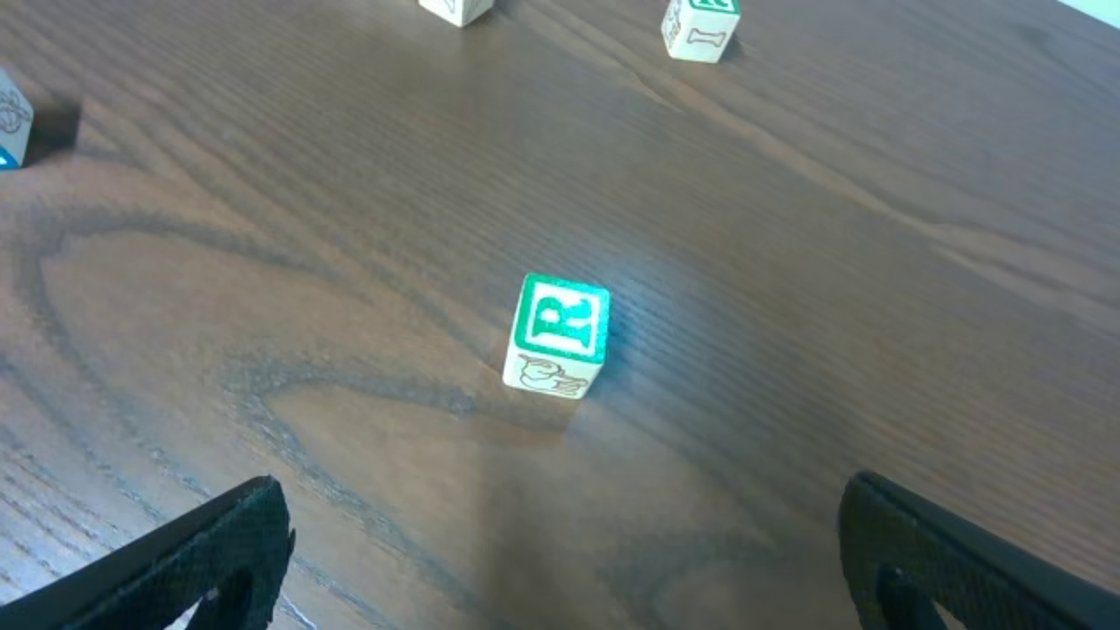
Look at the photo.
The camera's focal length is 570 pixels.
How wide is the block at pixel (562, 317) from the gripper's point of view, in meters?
0.030 m
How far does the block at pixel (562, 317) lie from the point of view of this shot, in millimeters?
187 mm
